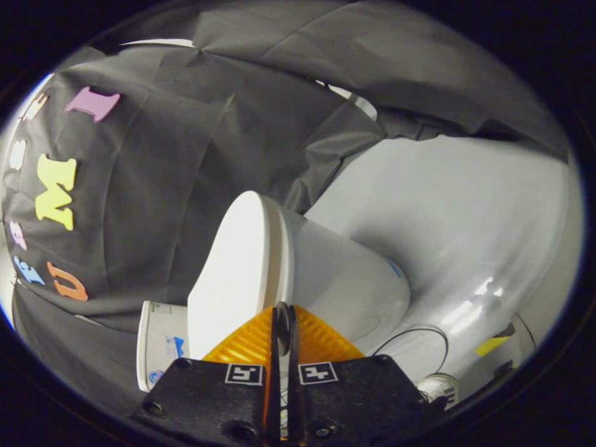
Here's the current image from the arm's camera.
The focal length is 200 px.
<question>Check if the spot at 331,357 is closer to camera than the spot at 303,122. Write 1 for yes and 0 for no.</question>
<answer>1</answer>
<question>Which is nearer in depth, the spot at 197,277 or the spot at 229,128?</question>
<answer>The spot at 229,128</answer>
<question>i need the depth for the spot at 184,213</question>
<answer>About 85.3 centimeters</answer>
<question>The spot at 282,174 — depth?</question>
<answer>About 97.5 centimeters</answer>
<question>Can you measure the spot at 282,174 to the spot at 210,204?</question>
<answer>About 38.9 centimeters</answer>
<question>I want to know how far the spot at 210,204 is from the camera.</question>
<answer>About 90.2 centimeters</answer>
